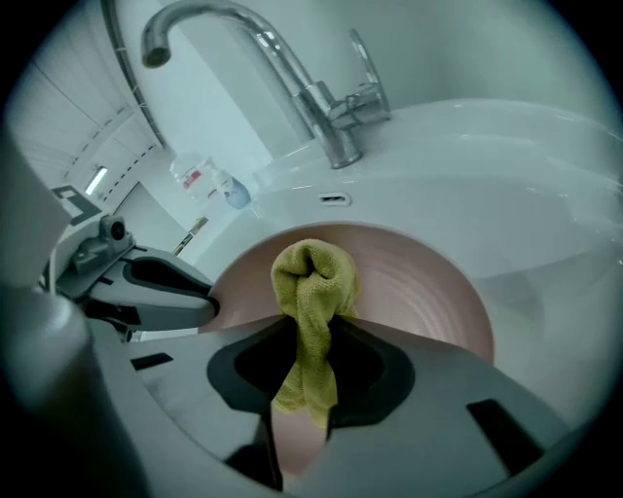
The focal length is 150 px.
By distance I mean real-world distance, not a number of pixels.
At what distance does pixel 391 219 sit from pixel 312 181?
0.400 ft

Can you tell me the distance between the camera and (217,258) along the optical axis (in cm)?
35.4

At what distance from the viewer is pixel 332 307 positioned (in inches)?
3.44

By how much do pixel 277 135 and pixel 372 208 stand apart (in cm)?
37.7

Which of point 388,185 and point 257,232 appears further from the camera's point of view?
point 257,232

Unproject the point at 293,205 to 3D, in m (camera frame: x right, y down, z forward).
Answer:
(-0.034, -0.073, 0.253)

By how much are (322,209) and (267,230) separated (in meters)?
0.243

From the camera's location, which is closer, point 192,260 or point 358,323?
point 358,323

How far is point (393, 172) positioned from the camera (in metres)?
0.116

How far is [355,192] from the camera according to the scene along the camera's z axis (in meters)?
0.150

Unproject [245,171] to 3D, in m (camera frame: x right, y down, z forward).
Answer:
(-0.260, -0.294, 0.508)

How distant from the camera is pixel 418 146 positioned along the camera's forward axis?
125mm

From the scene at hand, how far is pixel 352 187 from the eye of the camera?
0.489ft

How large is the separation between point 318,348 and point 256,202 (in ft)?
1.196

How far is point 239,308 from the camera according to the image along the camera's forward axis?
111 millimetres

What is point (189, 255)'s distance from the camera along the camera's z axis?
0.388m

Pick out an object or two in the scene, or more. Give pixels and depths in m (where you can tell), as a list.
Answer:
- pink plate [421, 289]
- bunched yellow cloth [314, 285]: 0.086 m
